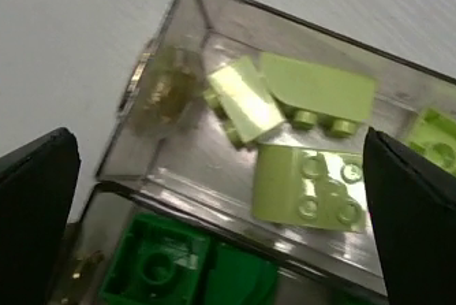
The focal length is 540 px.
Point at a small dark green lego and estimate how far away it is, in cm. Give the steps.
Pixel: (152, 283)
Opposite edges: (116, 255), (197, 284)
Apparent span = √((197 − 116)² + (284 − 255)²) = 86 px
True span ≈ 3.2 cm
Distance = focal length × true span ÷ apparent span = 540 × 3.2 ÷ 86 = 20.1 cm
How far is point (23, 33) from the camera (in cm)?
25.6
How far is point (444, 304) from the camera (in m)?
0.09
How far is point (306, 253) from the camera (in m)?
0.23
